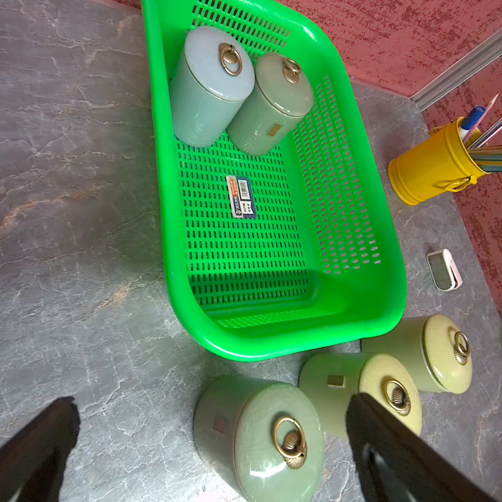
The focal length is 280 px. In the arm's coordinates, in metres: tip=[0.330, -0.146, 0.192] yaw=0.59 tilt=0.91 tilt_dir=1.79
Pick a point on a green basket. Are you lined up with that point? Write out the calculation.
Green basket: at (283, 283)
Spot straight below the gripper: (124, 379)
Error right in the picture ≈ 0.181 m
Error up in the picture ≈ 0.100 m
Picture right, in the arm's axes = (cos(yaw), sin(yaw)) = (cos(0.59), sin(0.59)) = (0.831, 0.556)
Picture up, in the arm's axes = (-sin(yaw), cos(yaw)) = (-0.556, 0.831)
Move = error right × picture right + error up × picture up = 0.181 × (0.831, 0.556) + 0.100 × (-0.556, 0.831) = (0.095, 0.184) m
Target = tip + move = (0.330, -0.146) + (0.095, 0.184) = (0.425, 0.038) m
Length of the move = √(0.095² + 0.184²) = 0.207 m
Lined up (within 0.02 m)? 0.207 ≥ 0.02, so no
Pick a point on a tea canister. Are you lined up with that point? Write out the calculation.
Tea canister: at (213, 77)
Spot straight below the gripper: (124, 379)
Error right in the picture ≈ 0.041 m
Error up in the picture ≈ 0.253 m
Picture right, in the arm's axes = (cos(yaw), sin(yaw)) = (cos(0.59), sin(0.59)) = (0.831, 0.556)
Picture up, in the arm's axes = (-sin(yaw), cos(yaw)) = (-0.556, 0.831)
Move = error right × picture right + error up × picture up = 0.041 × (0.831, 0.556) + 0.253 × (-0.556, 0.831) = (-0.107, 0.233) m
Target = tip + move = (0.330, -0.146) + (-0.107, 0.233) = (0.223, 0.087) m
Length of the move = √((-0.107)² + 0.233²) = 0.256 m
Lined up (within 0.02 m)? 0.256 ≥ 0.02, so no
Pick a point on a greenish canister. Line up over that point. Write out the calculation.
Greenish canister: at (258, 436)
Spot straight below the gripper: (124, 379)
Error right in the picture ≈ 0.079 m
Error up in the picture ≈ -0.031 m
Picture right, in the arm's axes = (cos(yaw), sin(yaw)) = (cos(0.59), sin(0.59)) = (0.831, 0.556)
Picture up, in the arm's axes = (-sin(yaw), cos(yaw)) = (-0.556, 0.831)
Move = error right × picture right + error up × picture up = 0.079 × (0.831, 0.556) + (-0.031) × (-0.556, 0.831) = (0.083, 0.018) m
Target = tip + move = (0.330, -0.146) + (0.083, 0.018) = (0.413, -0.128) m
Length of the move = √(0.083² + 0.018²) = 0.085 m
Lined up already (within 0.02 m)? 0.085 ≥ 0.02, so no
